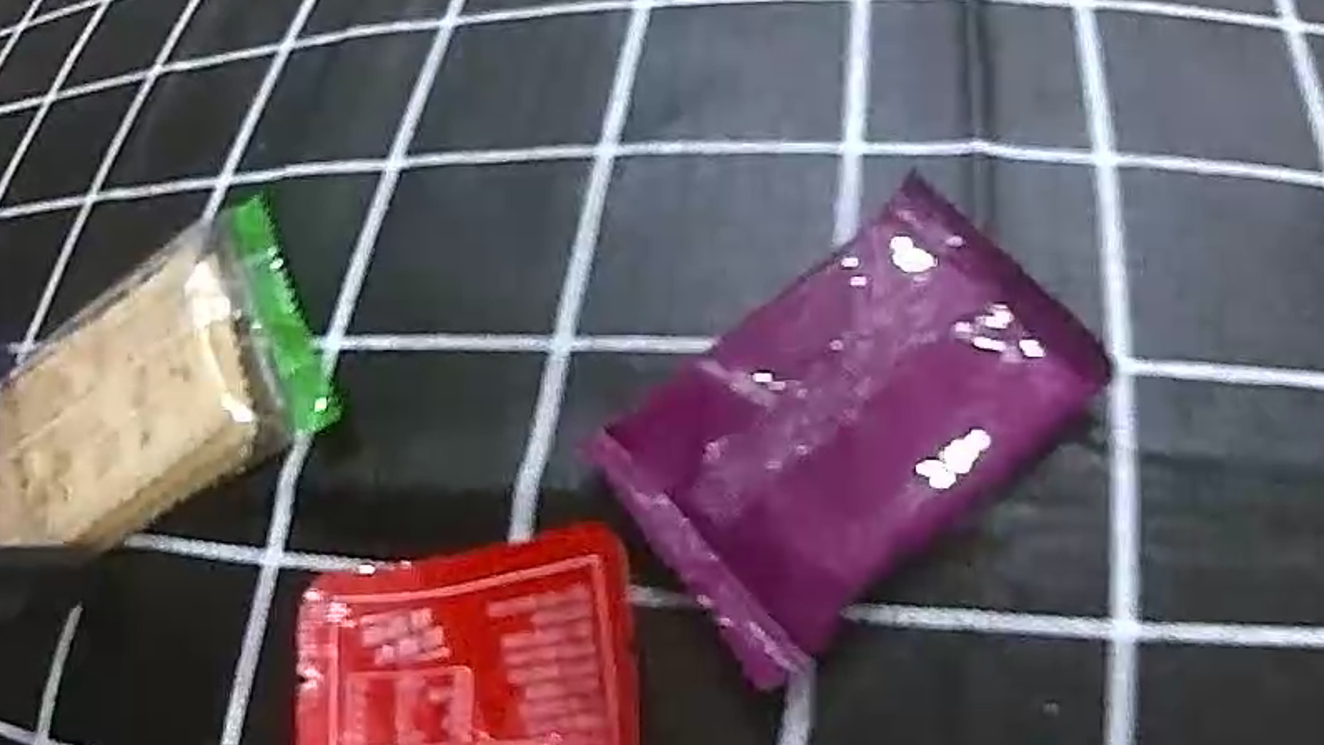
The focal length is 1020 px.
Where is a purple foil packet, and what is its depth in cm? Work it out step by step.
Pixel: (875, 405)
Edges: (758, 310), (941, 531)
Span in the image = √((941 - 758)² + (531 - 310)²) = 287 px
Actual span ≈ 5.0 cm
Distance = focal length × actual span / span in the image = 1020 × 5.0 / 287 = 17.8 cm
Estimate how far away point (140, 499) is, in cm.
19.1
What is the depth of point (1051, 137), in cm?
18.9
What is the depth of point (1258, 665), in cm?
14.4
